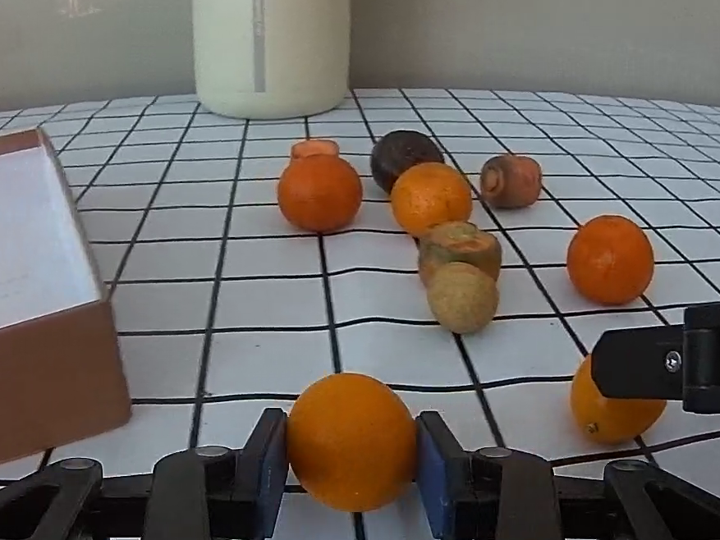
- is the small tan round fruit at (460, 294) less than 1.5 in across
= Yes
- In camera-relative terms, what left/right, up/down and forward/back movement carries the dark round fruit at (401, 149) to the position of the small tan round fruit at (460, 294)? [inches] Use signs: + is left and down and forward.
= -0.5, 3.0, -4.5
